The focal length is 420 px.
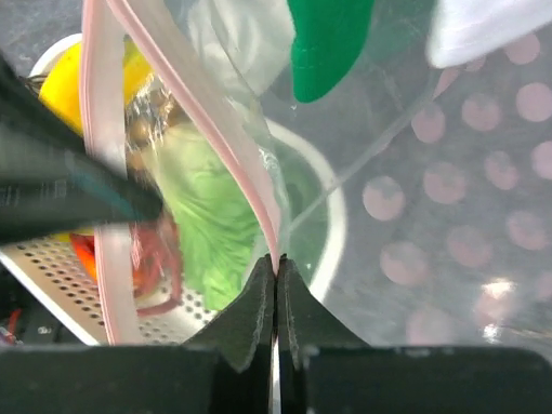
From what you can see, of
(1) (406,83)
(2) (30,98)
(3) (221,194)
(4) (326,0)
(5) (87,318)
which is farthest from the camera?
(5) (87,318)

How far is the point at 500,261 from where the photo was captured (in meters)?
0.323

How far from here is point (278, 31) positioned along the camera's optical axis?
372 millimetres

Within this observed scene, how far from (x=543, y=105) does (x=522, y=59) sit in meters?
0.040

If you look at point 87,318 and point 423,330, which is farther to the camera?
point 87,318

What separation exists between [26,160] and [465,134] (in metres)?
0.307

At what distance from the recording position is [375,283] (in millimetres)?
360

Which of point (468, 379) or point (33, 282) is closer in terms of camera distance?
point (468, 379)

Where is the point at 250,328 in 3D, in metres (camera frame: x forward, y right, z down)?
(0.086, -0.005, 0.025)

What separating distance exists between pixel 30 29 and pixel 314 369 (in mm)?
655

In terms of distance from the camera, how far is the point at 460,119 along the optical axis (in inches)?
13.39

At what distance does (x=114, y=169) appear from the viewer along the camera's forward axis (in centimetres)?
18.0

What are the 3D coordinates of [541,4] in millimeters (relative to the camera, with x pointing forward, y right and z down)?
(109, 70, -53)

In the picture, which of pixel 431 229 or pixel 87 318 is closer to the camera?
pixel 431 229

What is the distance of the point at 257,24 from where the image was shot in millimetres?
371

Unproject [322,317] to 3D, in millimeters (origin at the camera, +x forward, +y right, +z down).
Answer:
(93, 10, 24)

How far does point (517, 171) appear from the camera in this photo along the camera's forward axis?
1.056 feet

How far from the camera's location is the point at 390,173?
1.182 feet

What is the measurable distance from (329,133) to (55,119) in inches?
9.94

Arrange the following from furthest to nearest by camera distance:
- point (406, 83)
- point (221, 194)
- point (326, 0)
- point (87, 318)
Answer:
point (87, 318), point (406, 83), point (221, 194), point (326, 0)

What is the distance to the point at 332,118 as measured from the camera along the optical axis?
0.383 m

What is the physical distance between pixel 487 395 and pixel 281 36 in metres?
0.380
